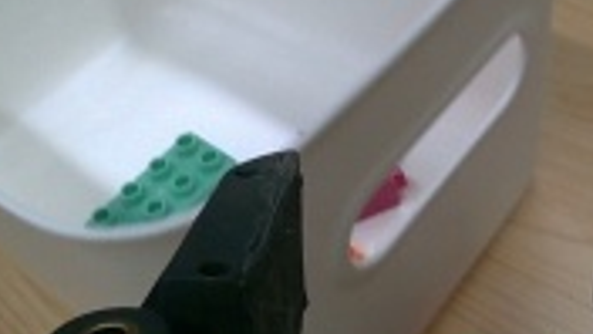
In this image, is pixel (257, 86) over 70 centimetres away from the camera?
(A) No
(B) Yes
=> (A)
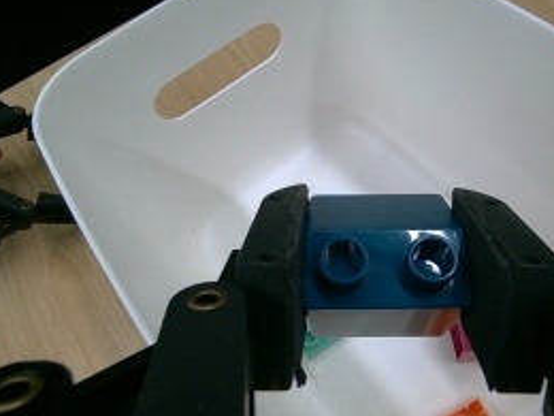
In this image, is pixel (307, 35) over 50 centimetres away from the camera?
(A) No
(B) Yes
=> (A)
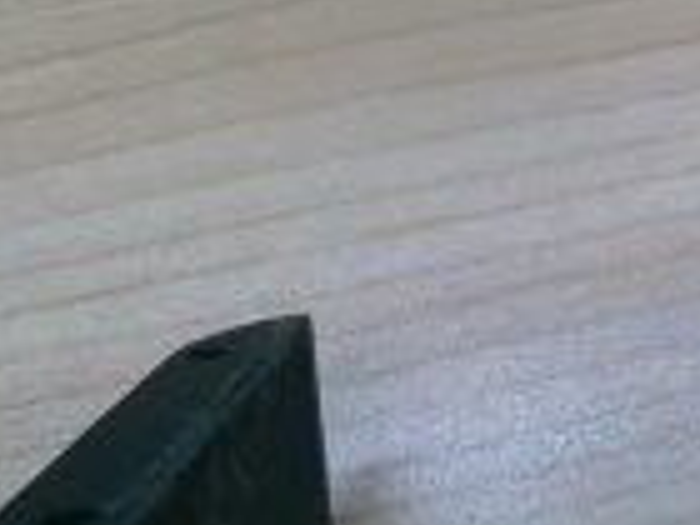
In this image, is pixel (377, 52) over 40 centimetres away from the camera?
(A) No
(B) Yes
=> (A)
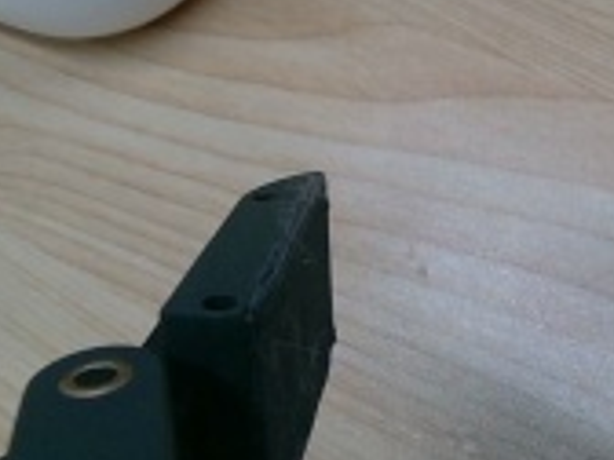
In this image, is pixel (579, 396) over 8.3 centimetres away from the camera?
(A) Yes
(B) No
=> (A)
